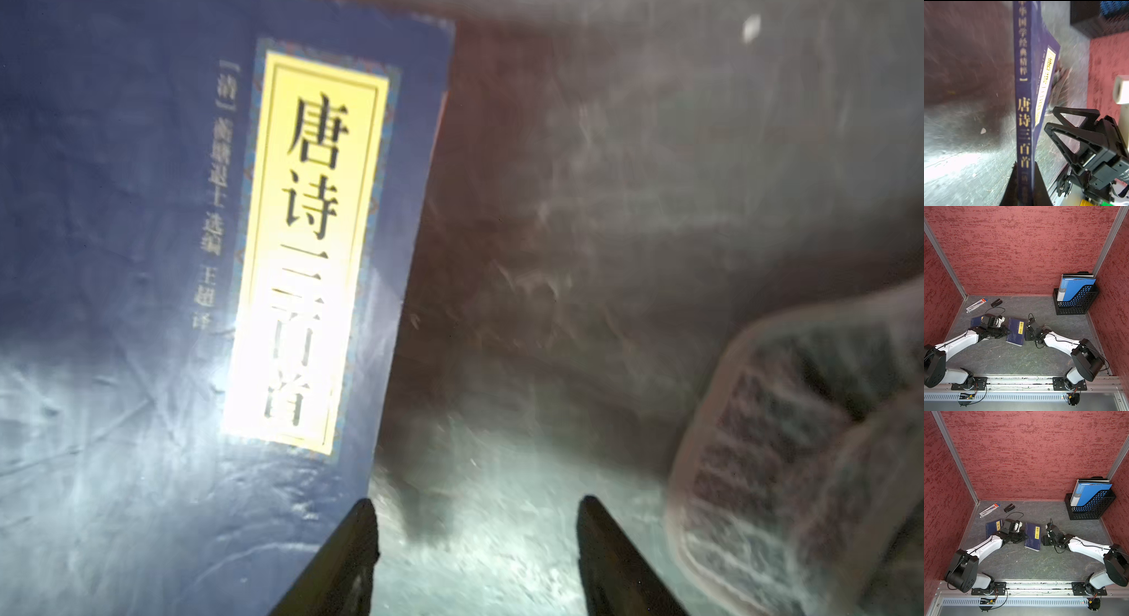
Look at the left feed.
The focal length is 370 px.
From the jaws, how far left or right is the striped cloth @ (812,472)? Reply in plain English.
Answer: That's 11.8 centimeters to the right.
What forward distance along the gripper's axis separates the fingertips from the striped cloth @ (812,472)? Reply in plain English.
Answer: Around 3.2 centimeters to go.
